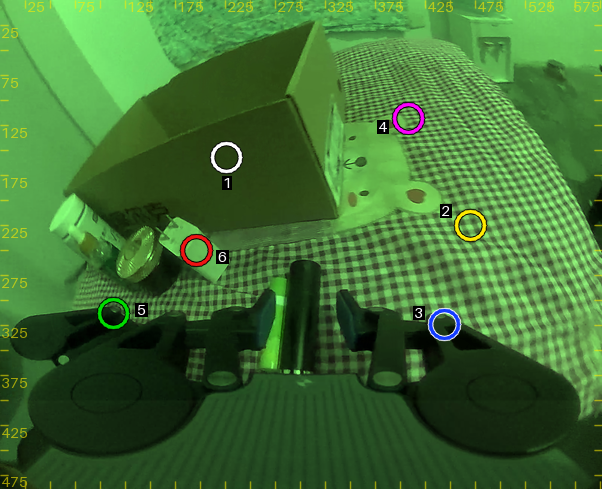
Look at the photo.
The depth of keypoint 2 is 0.189 m.
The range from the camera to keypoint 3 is 0.077 m.
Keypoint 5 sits 0.155 m from the camera.
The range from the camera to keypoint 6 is 0.217 m.
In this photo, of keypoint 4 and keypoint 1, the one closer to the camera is keypoint 1.
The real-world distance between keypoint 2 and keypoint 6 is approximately 0.223 m.
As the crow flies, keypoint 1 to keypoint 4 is 0.218 m.
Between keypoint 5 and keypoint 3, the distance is 0.197 m.
